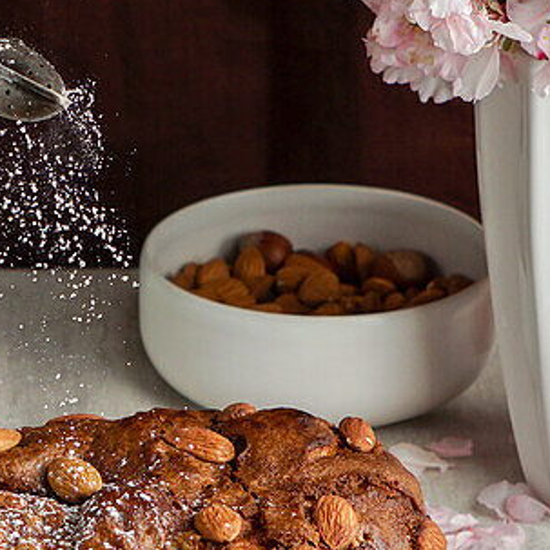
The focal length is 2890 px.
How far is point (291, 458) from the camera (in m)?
1.01
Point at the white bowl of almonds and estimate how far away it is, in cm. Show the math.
Position in the image: (318, 302)
Endpoints: (138, 294), (491, 305)
Size in pixels = √((491 - 138)² + (305 - 294)²) = 353 px
True size ≈ 15.0 cm
Depth = focal length × true size / size in pixels = 2890 × 15.0 / 353 = 122.8 cm
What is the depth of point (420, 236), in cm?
127.1
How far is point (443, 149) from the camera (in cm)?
145.8
